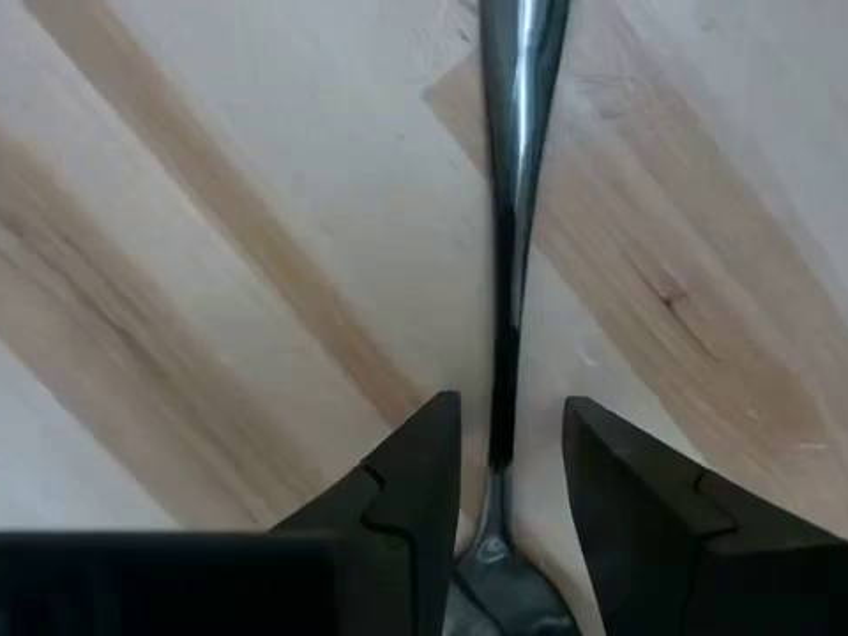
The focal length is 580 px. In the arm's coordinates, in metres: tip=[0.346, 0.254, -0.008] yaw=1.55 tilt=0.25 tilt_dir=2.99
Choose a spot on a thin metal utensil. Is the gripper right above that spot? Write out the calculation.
Thin metal utensil: pixel (502, 583)
Going straight down, the gripper lands at: (516, 418)
Offset right in the picture ≈ -0.003 m
Offset up in the picture ≈ -0.032 m
Picture right, in the arm's axes = (cos(yaw), sin(yaw)) = (cos(1.55), sin(1.55)) = (0.021, 1.000)
Picture up, in the arm's axes = (-sin(yaw), cos(yaw)) = (-1.000, 0.021)
Move = offset right * picture right + offset up * picture up = -0.003 * (0.021, 1.000) + (-0.032) * (-1.000, 0.021) = (0.032, -0.004) m
New position = tip + move = (0.346, 0.254) + (0.032, -0.004) = (0.378, 0.250) m
Distance to move = sqrt(0.032^2 + (-0.004)^2) = 0.032 m
Lined up (within 0.02 m)? 0.032 >= 0.02, so no
